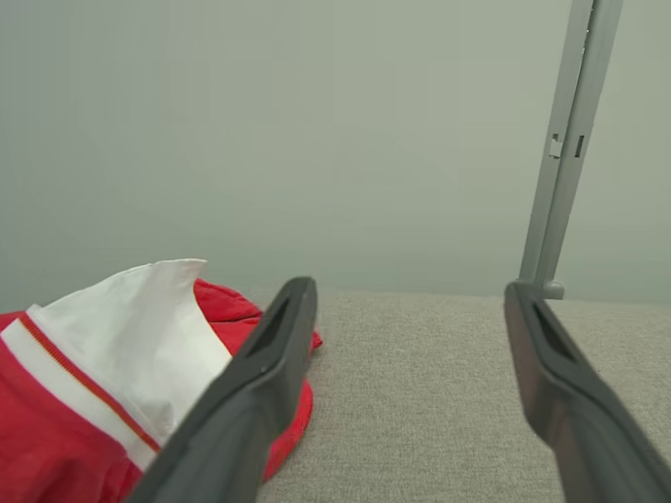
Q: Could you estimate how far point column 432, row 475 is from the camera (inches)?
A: 10.4 in
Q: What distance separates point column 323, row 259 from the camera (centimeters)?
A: 75.8 cm
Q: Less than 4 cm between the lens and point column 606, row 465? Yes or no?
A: No
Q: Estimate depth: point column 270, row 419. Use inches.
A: 3.3 in
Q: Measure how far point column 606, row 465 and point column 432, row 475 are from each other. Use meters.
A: 0.226 m
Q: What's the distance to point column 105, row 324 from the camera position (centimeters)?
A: 20.4 cm
